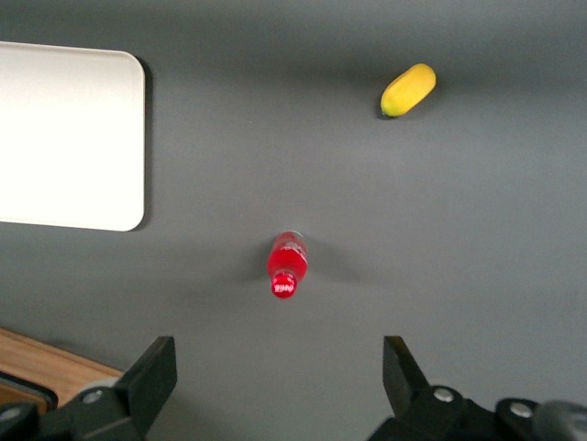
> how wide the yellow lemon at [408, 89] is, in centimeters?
Roughly 4.7 cm.
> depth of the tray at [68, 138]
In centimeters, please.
53.8 cm, roughly.
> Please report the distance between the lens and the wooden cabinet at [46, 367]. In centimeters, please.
The wooden cabinet at [46, 367] sits about 54.9 cm away.
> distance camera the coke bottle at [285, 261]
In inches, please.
About 16.7 in.
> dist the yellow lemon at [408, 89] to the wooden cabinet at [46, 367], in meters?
About 0.685 m, straight-line.
